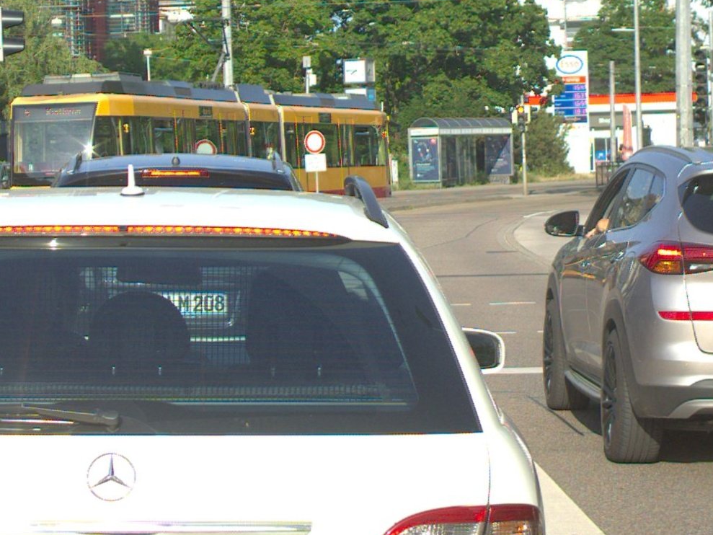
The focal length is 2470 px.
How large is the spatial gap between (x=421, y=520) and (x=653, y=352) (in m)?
7.74

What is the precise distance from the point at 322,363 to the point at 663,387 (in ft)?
25.7

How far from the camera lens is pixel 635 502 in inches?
453

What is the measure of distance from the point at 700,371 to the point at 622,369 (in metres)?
1.09

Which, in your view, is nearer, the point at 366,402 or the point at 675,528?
the point at 366,402

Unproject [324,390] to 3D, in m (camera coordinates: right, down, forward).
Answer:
(-0.06, 0.23, 4.58)

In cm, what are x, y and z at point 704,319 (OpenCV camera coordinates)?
(168, 25, 1200)

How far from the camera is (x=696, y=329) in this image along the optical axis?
1224 centimetres

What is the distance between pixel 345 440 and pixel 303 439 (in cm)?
10

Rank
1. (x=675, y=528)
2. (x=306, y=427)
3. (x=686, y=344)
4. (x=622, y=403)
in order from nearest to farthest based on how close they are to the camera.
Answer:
(x=306, y=427)
(x=675, y=528)
(x=686, y=344)
(x=622, y=403)

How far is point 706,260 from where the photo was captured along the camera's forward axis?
12.0 meters

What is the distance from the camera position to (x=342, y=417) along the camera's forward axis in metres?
4.54

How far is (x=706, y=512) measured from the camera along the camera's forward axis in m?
11.2

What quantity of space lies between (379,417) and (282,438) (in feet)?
0.77

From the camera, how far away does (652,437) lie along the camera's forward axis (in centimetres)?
1247

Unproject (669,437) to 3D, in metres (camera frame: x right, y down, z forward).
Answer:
(1.57, 0.84, 12.45)

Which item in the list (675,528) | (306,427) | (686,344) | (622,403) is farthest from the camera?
(622,403)

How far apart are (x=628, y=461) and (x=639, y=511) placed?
144 centimetres

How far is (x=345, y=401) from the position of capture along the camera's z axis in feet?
14.8

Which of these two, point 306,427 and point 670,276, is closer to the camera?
point 306,427

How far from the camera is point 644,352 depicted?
12.4m

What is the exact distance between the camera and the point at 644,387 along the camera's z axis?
1237cm

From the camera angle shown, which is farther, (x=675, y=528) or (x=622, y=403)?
(x=622, y=403)
